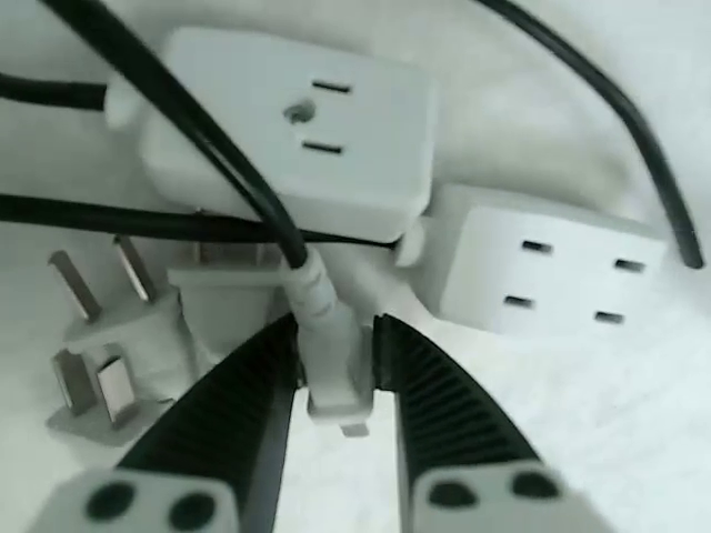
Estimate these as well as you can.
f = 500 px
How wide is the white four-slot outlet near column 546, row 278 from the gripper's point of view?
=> Approximately 2.9 cm
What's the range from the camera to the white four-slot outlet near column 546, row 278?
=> Approximately 10.8 cm
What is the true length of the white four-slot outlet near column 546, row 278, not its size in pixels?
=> Approximately 4.7 cm
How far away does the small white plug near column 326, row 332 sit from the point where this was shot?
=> Approximately 10.6 cm
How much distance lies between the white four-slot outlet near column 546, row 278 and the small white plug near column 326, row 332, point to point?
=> Approximately 4.8 cm
